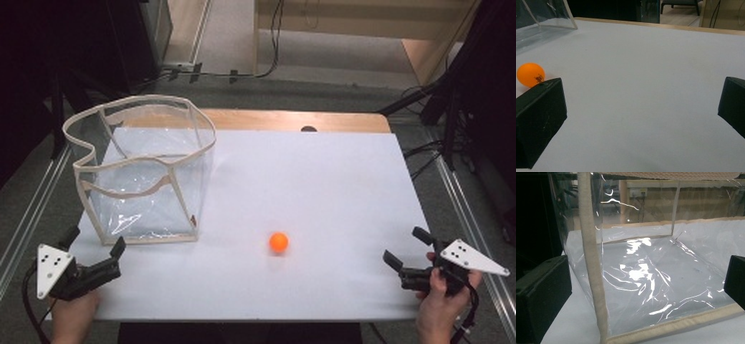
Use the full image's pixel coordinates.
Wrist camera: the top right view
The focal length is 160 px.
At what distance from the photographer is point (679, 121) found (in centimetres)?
17.8

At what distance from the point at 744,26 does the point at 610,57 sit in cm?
140.1

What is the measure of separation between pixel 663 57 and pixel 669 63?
0.024m

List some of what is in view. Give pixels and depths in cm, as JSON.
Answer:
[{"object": "small orange ball", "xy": [529, 75], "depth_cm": 24.4}]

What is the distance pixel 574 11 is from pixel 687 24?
194.3cm

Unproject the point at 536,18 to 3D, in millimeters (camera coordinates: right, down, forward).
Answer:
(-353, -254, 580)

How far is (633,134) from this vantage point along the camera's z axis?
171 millimetres

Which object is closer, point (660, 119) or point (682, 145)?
point (682, 145)

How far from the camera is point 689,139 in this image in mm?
159

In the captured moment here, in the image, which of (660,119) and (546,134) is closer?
(546,134)

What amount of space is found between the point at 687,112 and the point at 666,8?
393.6 centimetres

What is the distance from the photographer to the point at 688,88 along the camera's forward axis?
224 millimetres

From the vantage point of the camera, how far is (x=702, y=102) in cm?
20.0

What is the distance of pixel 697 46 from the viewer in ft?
1.083

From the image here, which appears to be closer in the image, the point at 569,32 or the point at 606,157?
the point at 606,157

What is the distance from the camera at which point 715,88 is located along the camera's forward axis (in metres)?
0.218

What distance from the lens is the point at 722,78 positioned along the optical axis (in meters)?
0.234

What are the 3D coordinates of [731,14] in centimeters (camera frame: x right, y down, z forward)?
(82.1, -58.3, 124.7)
